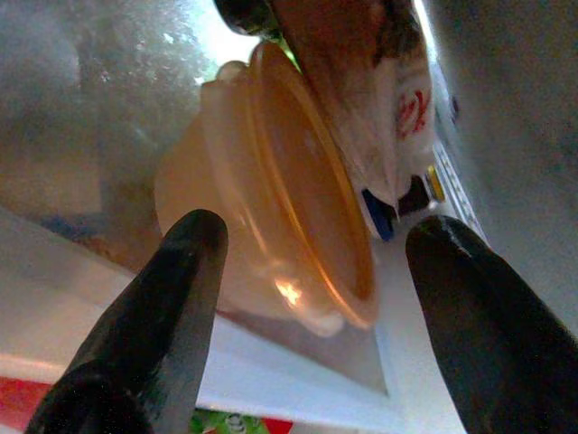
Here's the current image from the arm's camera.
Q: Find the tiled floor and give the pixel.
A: Can't see any tiled floor.
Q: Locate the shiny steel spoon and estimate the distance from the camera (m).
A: Shiny steel spoon not found.
Q: Locate a translucent orange plastic tub and estimate the distance from the camera (m).
A: x=261, y=217, 0.14 m
